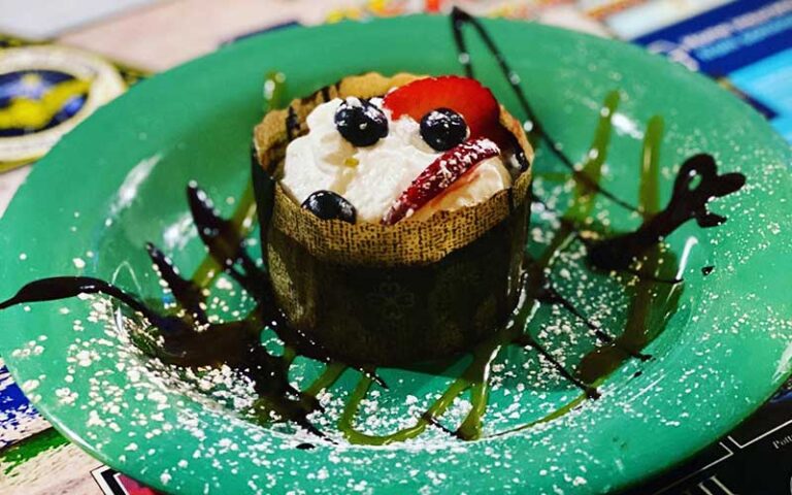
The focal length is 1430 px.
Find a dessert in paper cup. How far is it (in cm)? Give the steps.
Position in the image: (393, 216)
Edge pixels: (387, 77), (399, 364)
Span in the image = sqrt((399 - 387)^2 + (364 - 77)^2) = 287 px
Real span: about 7.3 cm
Depth = focal length * real span / span in the image = 1430 * 7.3 / 287 = 36.4 cm
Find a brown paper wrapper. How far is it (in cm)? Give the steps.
Position in the image: (390, 261)
Edge pixels: (258, 197), (509, 312)
Span in the image = sqrt((509 - 258)^2 + (312 - 197)^2) = 276 px
Real span: about 7.0 cm
Depth = focal length * real span / span in the image = 1430 * 7.0 / 276 = 36.3 cm
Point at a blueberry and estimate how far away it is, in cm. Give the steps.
Position in the image: (361, 122)
Edge pixels: (337, 109), (386, 135)
Span in the image = sqrt((386 - 337)^2 + (135 - 109)^2) = 55 px
Real span: about 1.4 cm
Depth = focal length * real span / span in the image = 1430 * 1.4 / 55 = 36.4 cm
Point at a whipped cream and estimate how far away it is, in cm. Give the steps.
Position in the image: (377, 168)
Edge pixels: (287, 154), (509, 185)
Span in the image = sqrt((509 - 287)^2 + (185 - 154)^2) = 224 px
Real span: about 5.6 cm
Depth = focal length * real span / span in the image = 1430 * 5.6 / 224 = 35.7 cm
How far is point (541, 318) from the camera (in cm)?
38.3
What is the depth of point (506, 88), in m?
0.448
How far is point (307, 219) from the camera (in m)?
0.356
